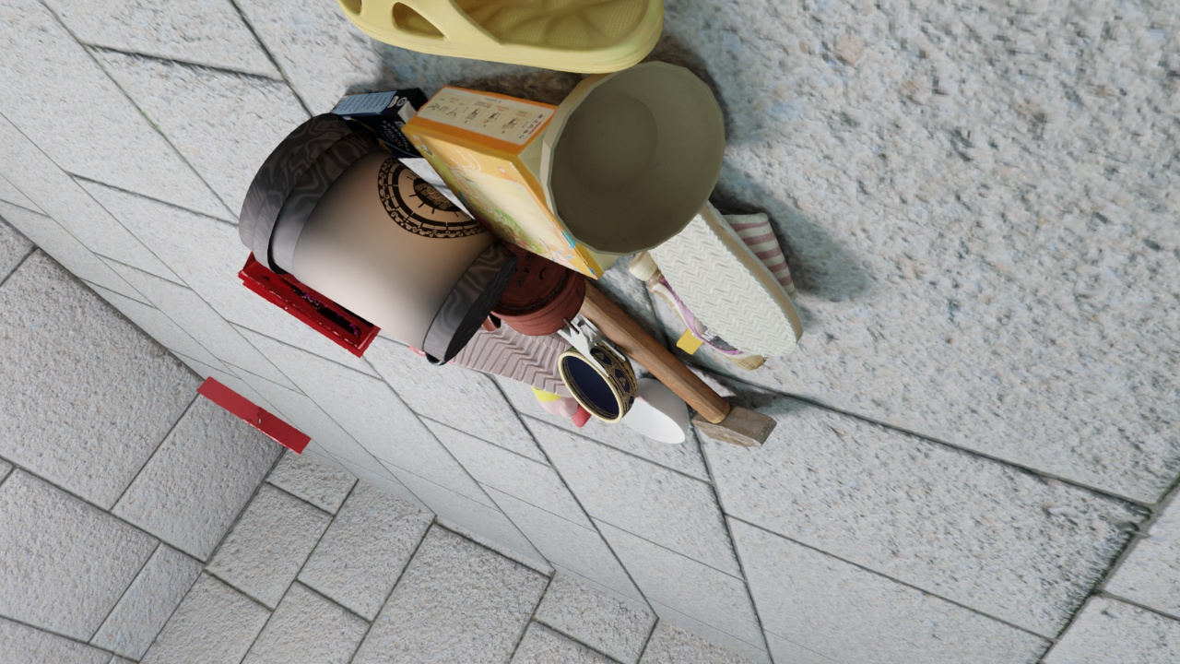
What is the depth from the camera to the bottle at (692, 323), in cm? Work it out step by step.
Edges: (632, 260), (755, 369)
Actual span parallel to the image plane ≈ 16.7 cm
Span in pixels = √((755 − 632)² + (369 − 260)²) = 164 px
Focal length ≈ 850 px
Depth = focal length × actual span / span in pixels = 850 × 16.7 / 164 = 86.6 cm
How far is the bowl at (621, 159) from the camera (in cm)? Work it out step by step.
Edges: (632, 66), (632, 253)
Actual span parallel to the image plane ≈ 14.5 cm
Span in pixels = 253 − 66 = 187 px
Depth = focal length × actual span / span in pixels = 850 × 14.5 / 187 = 65.9 cm
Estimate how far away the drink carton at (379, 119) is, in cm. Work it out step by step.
Edges: (333, 107), (421, 106)
Actual span parallel to the image plane ≈ 9.1 cm
Span in pixels = √((421 − 333)² + (107 − 106)²) = 88 px
Depth = focal length × actual span / span in pixels = 850 × 9.1 / 88 = 87.9 cm
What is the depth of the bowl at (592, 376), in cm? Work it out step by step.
Edges: (562, 352), (629, 409)
Actual span parallel to the image plane ≈ 11.3 cm
Span in pixels = √((629 − 562)² + (409 − 352)²) = 88 px
Depth = focal length × actual span / span in pixels = 850 × 11.3 / 88 = 109.1 cm
